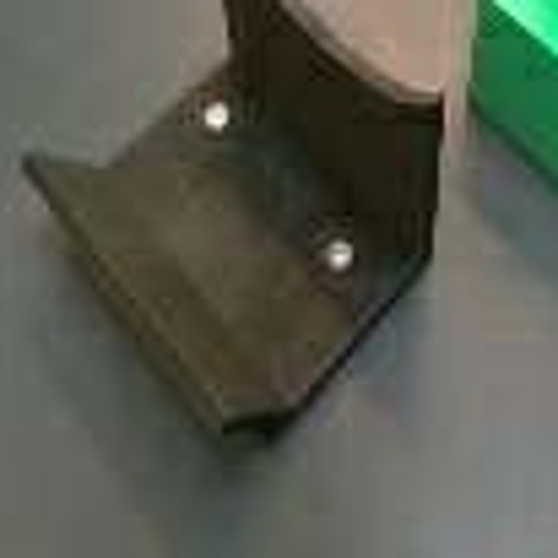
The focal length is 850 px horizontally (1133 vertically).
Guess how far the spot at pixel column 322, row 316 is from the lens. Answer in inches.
12.9
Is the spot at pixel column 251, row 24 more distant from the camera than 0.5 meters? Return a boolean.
false
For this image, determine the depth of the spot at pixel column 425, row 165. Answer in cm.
29.7
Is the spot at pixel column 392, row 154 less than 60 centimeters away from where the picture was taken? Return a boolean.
true
